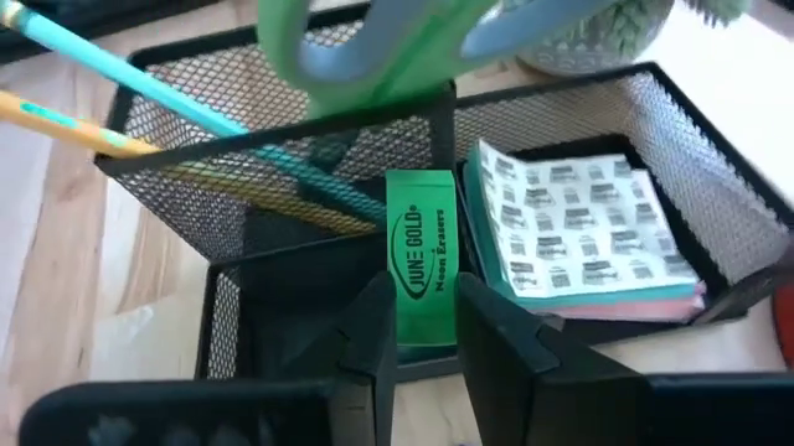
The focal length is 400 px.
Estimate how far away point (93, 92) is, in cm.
30.4
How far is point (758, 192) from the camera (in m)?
0.139
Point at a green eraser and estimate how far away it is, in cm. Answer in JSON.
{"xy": [421, 263], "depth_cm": 10.5}
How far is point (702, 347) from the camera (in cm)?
15.6
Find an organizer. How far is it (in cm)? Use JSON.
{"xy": [237, 186], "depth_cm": 12.7}
